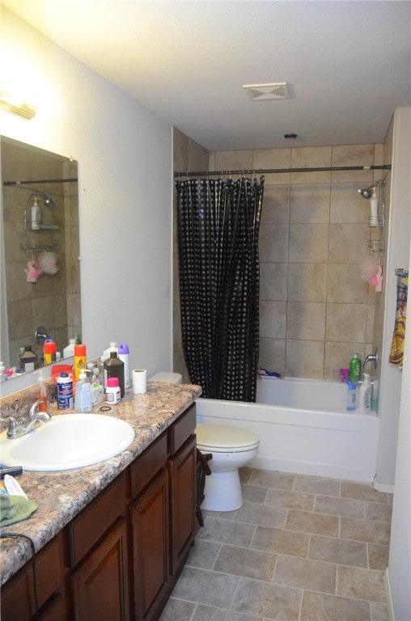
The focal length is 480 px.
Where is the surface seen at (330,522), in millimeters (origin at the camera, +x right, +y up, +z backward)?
(685, -1164, -2643)

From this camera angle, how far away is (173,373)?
10.1 feet

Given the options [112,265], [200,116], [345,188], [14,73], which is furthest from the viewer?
[345,188]

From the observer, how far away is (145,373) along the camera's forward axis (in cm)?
213

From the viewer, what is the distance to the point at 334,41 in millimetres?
1884

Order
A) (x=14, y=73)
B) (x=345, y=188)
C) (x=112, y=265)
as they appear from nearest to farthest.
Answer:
(x=14, y=73) < (x=112, y=265) < (x=345, y=188)

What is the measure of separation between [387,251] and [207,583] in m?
2.08

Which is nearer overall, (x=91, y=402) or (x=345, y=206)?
(x=91, y=402)

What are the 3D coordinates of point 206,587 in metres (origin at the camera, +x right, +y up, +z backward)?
(0.01, -1.23, -2.14)

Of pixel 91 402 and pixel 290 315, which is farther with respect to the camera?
pixel 290 315

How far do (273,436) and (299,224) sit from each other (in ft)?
5.77

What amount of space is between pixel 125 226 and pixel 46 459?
4.62ft

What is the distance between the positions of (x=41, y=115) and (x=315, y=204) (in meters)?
2.56

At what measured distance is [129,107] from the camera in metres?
2.59

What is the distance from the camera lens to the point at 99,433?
5.69ft

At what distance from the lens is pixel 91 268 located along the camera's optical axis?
7.52 feet

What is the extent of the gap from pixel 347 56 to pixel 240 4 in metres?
0.63

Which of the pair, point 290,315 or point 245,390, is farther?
point 290,315

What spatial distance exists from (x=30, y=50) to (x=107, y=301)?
114 cm

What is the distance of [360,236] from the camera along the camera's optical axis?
12.7 feet

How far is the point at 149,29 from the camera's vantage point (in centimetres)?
180

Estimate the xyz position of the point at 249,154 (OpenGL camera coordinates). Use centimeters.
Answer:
(37, 130, -401)

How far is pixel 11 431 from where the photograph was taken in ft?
5.04
